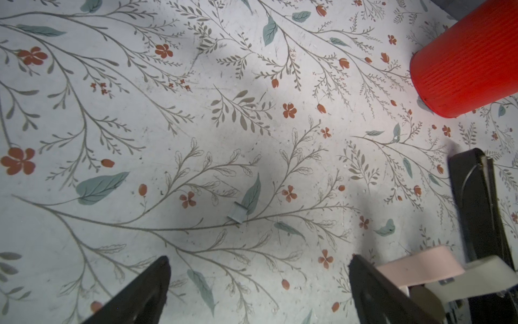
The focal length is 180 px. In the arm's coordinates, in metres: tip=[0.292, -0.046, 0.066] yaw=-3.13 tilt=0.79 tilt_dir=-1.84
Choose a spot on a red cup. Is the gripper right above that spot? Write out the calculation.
Red cup: at (464, 68)
Going straight down, the gripper lands at: (239, 250)
Error right in the image ~ 0.247 m
Error up in the image ~ 0.175 m
Image right, in the arm's axes = (cos(yaw), sin(yaw)) = (cos(-3.13), sin(-3.13)) = (-1.000, -0.012)
Image up, in the arm's axes = (-sin(yaw), cos(yaw)) = (0.012, -1.000)
Move = error right * image right + error up * image up = 0.247 * (-1.000, -0.012) + 0.175 * (0.012, -1.000) = (-0.245, -0.178) m
New position = tip + move = (0.292, -0.046) + (-0.245, -0.178) = (0.047, -0.224) m
Distance to move = sqrt((-0.245)**2 + (-0.178)**2) = 0.303 m
Lined up (within 0.02 m)? 0.303 >= 0.02, so no
